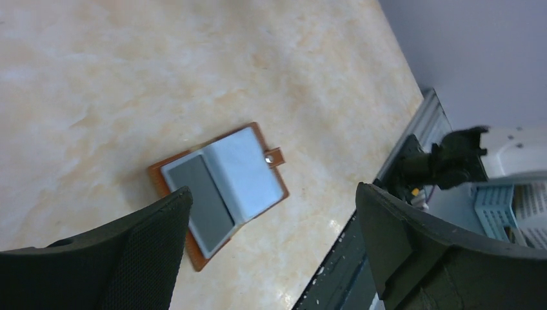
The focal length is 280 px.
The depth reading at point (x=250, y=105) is 0.360 meters.
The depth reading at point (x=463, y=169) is 0.439 meters.
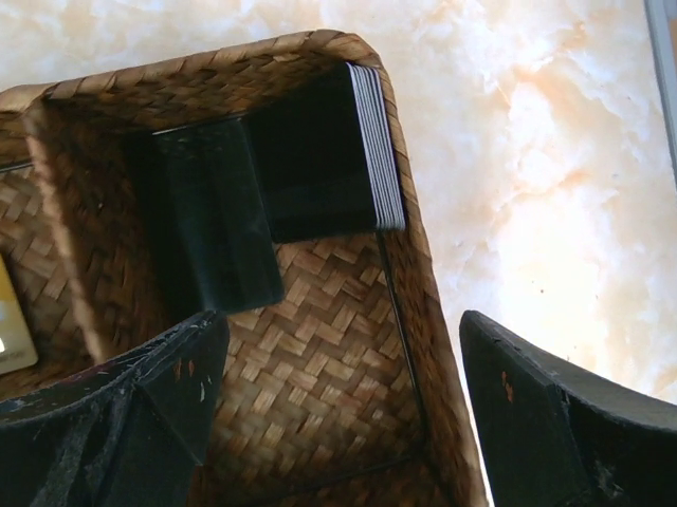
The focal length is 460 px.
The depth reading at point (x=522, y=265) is 0.240 meters.
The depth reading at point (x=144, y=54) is 0.212 meters.
